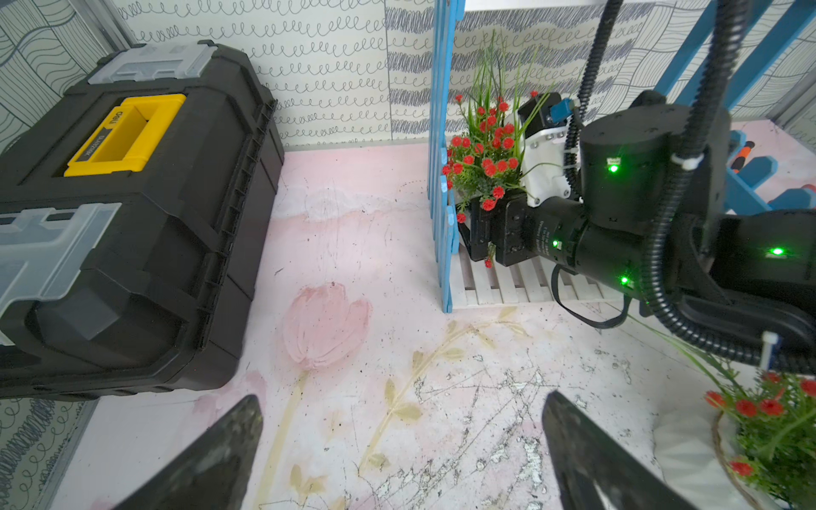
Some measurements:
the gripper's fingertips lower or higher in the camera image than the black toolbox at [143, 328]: lower
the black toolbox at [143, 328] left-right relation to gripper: left
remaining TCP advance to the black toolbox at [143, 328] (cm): 10.0
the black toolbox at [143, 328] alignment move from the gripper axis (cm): 19.1 left, 5.5 down
